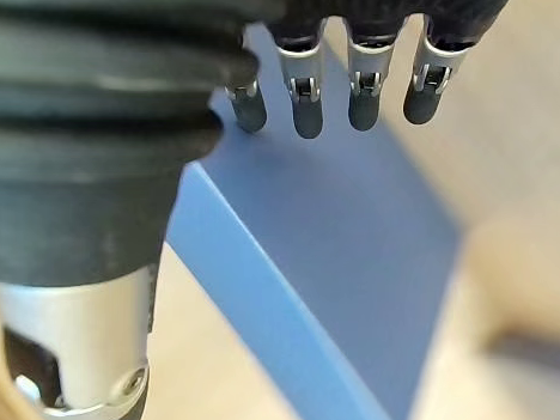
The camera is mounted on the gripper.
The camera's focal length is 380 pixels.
In this image, the depth of the spot at (281, 320) is roughly 16.4 cm.
The straight-line distance between the spot at (56, 291) and the spot at (30, 67) is 4.3 cm.
Judging by eye, the spot at (125, 367) is 8.9 cm from the camera.
Judging by eye, the spot at (30, 67) is 4.3 cm from the camera.
The camera is separated from the spot at (68, 341) by 7.7 cm.
